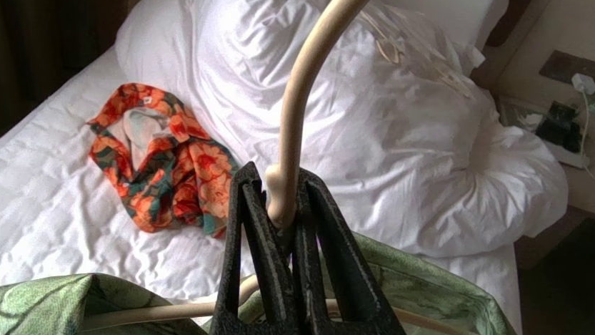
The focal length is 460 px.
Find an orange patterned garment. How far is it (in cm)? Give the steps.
Pixel: (168, 168)
Opposite edges: (123, 204), (203, 130)
Apparent size = sqrt((203 - 123)**2 + (204 - 130)**2) = 109 px
Physical size ~ 22.4 cm
Depth = focal length * physical size / apparent size = 460 * 22.4 / 109 = 94.5 cm
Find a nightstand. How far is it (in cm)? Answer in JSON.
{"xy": [591, 202], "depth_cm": 133.9}
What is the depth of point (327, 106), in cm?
85.6
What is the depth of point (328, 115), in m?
0.856
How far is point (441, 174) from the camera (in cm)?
89.4
